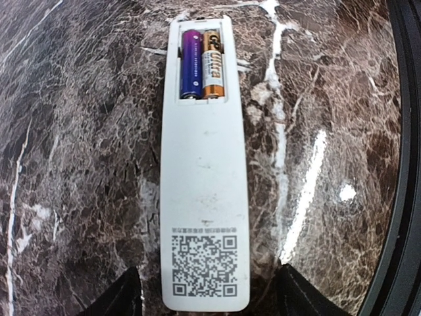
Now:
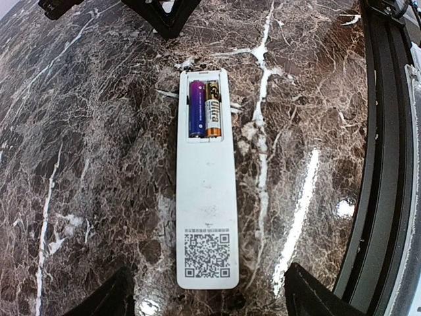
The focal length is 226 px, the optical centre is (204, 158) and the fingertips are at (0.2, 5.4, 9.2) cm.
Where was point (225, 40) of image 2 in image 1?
out of view
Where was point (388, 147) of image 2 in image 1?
out of view
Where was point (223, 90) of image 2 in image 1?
[226, 40]
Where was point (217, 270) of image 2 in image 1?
[219, 287]
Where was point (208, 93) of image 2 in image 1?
[206, 43]
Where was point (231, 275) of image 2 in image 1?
[239, 294]
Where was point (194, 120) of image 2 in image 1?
[187, 76]
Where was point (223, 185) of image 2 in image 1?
[227, 164]
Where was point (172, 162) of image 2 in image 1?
[158, 135]
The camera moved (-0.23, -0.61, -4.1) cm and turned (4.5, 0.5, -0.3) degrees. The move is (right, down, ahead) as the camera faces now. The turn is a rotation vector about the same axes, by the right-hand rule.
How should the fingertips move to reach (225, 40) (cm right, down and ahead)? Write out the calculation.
Match in image 1: out of view, so can't triangulate
Depth by eye ≈ 19.7 cm
Right of the camera ≈ 2.0 cm
Down from the camera ≈ -11.4 cm
Offset = (right, down, depth) − fingertips = (2.0, -11.4, 19.7) − (0.2, 5.4, 9.2) = (1.8, -16.8, 10.5) cm
Between the fingers? no
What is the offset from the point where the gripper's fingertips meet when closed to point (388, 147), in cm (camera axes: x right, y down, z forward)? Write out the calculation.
Match in image 1: out of view, so can't triangulate
Depth by eye ≈ 15.1 cm
Right of the camera ≈ 15.9 cm
Down from the camera ≈ -1.0 cm
Offset = (right, down, depth) − fingertips = (15.9, -1.0, 15.1) − (0.2, 5.4, 9.2) = (15.7, -6.4, 5.9) cm
Between the fingers? no
